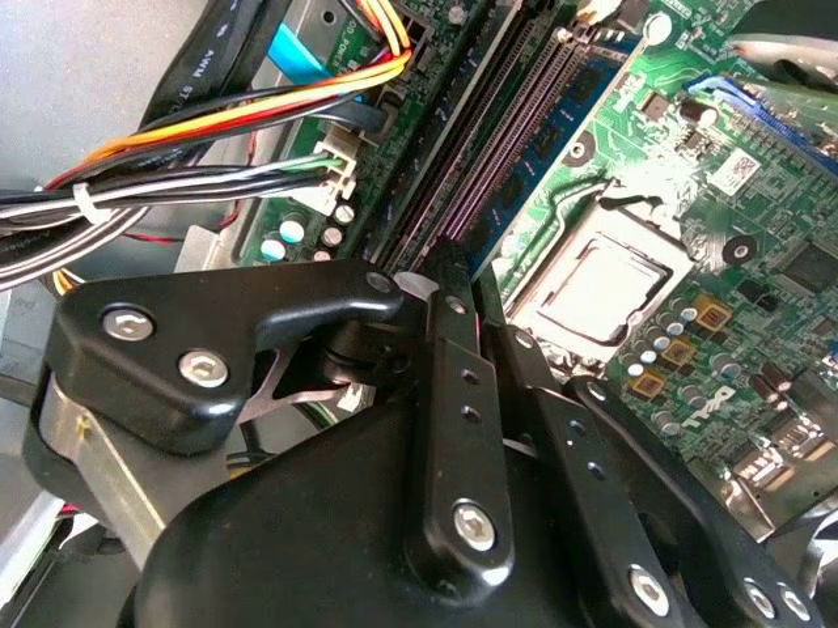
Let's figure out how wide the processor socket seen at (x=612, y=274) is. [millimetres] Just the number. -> 55
